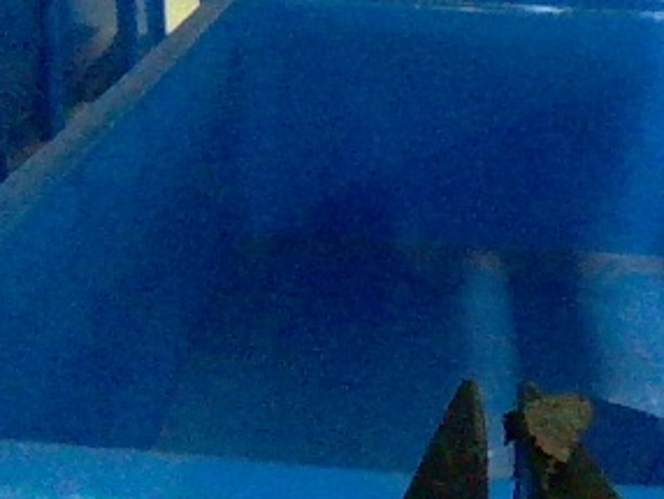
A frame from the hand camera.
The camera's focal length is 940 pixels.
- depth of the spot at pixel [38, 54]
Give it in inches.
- Approximately 27.3 in.
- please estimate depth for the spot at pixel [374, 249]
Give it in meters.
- Approximately 0.590 m.
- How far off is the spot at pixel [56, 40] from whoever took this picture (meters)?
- Approximately 0.703 m.
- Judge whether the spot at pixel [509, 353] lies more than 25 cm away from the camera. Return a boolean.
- True
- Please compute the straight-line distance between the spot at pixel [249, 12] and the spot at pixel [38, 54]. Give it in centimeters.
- Approximately 22.2 cm.
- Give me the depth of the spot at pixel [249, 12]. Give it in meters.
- Approximately 0.543 m.
